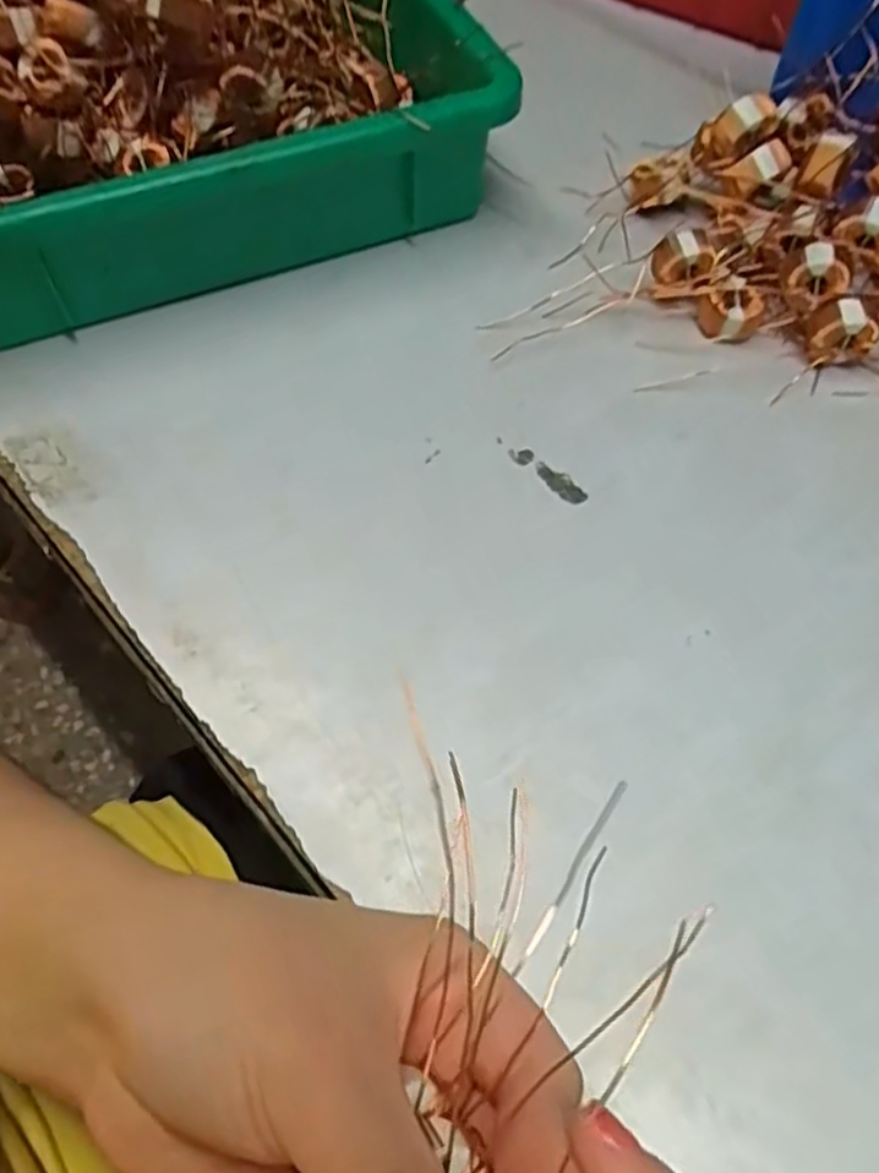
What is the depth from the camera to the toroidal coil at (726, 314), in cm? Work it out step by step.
Edges: (695, 314), (764, 314)
Physical size parallel to the image plane ~ 2.7 cm
Size in pixels = 764 - 695 = 69 px
Focal length ~ 820 px
Distance = focal length * physical size / size in pixels = 820 * 2.7 / 69 = 32.1 cm
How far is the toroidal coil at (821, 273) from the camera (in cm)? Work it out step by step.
Edges: (783, 297), (847, 264)
Physical size parallel to the image plane ~ 2.7 cm
Size in pixels = sqrt((847 - 783)**2 + (297 - 264)**2) = 72 px
Distance = focal length * physical size / size in pixels = 820 * 2.7 / 72 = 30.8 cm
